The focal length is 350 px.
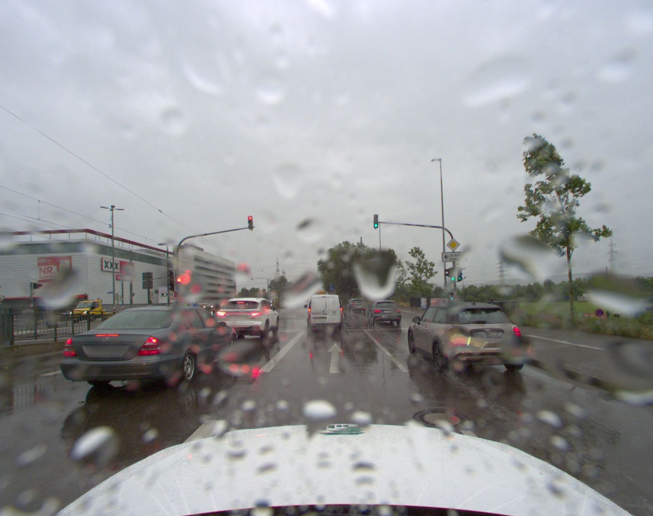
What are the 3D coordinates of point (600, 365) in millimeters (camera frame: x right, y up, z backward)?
(5462, -2119, -6713)

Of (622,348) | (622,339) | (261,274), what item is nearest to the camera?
(622,348)

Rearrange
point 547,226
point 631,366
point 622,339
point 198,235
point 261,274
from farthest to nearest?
point 198,235
point 547,226
point 261,274
point 622,339
point 631,366

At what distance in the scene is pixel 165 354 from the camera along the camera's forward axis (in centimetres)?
554

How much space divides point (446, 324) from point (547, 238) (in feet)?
35.7

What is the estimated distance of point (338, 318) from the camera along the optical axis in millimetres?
16038

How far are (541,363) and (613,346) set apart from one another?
261 centimetres

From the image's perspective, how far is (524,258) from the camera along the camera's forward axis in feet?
65.5

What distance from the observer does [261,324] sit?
1270 centimetres

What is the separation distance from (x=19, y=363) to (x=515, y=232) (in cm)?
2222

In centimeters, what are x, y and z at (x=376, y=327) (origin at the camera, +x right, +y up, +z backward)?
(287, -392, -1957)

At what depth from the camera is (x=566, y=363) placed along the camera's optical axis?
23.0 ft

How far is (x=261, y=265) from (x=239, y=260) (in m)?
0.81

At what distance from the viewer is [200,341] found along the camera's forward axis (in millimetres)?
6891

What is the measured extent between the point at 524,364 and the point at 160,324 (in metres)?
6.60

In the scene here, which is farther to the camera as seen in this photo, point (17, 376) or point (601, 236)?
point (601, 236)

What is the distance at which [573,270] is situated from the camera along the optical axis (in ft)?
48.0

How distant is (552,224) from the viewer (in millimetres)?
15608

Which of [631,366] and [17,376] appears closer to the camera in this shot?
[631,366]

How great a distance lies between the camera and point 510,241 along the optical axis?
2027cm

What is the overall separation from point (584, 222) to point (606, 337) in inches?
212

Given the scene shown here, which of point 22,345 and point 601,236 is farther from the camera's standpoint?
point 601,236

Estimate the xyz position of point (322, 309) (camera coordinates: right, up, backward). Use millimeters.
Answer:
(-181, -2409, -16021)
